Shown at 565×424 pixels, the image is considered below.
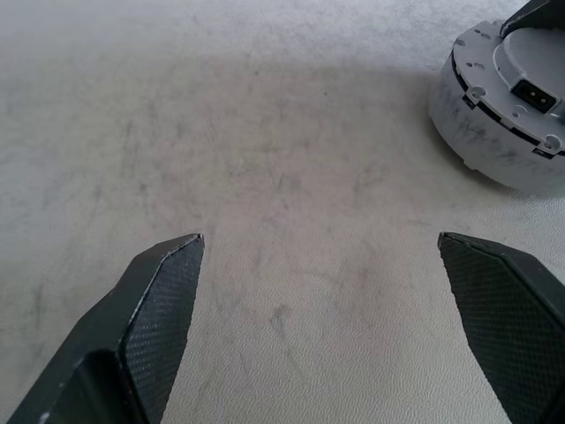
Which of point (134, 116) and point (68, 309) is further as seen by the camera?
point (134, 116)

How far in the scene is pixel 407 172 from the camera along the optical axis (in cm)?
14.8

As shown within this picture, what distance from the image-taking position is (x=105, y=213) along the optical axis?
0.394ft

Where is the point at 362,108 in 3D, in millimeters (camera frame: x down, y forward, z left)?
(-51, 167, -38)

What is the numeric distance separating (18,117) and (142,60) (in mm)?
59

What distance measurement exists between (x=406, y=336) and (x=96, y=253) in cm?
10.2

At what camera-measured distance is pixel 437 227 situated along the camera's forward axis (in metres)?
0.134

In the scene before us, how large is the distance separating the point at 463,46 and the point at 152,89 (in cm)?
14.3

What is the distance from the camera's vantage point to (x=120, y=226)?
0.118 metres

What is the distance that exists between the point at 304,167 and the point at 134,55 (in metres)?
0.103

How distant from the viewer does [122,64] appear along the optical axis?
0.163 metres

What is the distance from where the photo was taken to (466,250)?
3.39 inches

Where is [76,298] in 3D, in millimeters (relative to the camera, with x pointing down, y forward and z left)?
(25, 102, 61)

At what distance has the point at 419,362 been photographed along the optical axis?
10.4 centimetres

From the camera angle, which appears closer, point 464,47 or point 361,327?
point 361,327

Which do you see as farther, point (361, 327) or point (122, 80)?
point (122, 80)

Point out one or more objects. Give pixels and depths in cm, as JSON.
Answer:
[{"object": "motor housing", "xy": [498, 105], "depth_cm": 13.6}, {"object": "small black rectangular socket", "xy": [533, 93], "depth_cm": 13.7}]

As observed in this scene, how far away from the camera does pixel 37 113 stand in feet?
0.464
